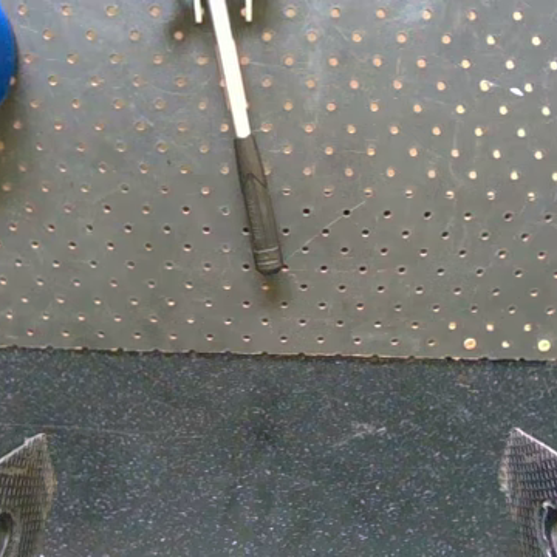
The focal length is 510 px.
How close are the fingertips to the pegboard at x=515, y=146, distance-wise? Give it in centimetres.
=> 26.2
